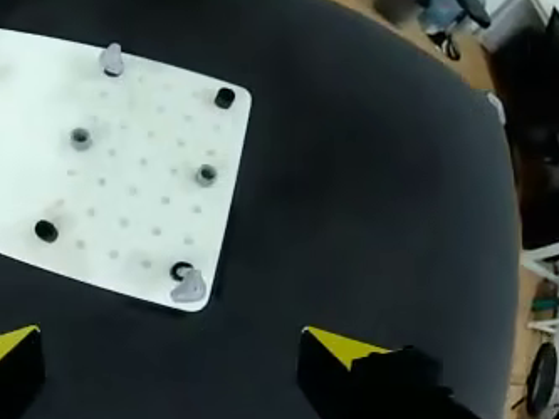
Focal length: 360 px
(1) Which one is less deep in the scene, the spot at pixel (208, 52) or the spot at pixel (51, 191)? Tell me briefly.
Solution: The spot at pixel (51, 191), I think.
(2) Which of the spot at pixel (361, 233) and the spot at pixel (207, 369) is the camera farther from? Answer in a sentence.
Solution: The more distant is the spot at pixel (361, 233).
(3) Has the spot at pixel (183, 59) got more than 10 cm of space between it and the camera? Answer yes or no.
Solution: Yes
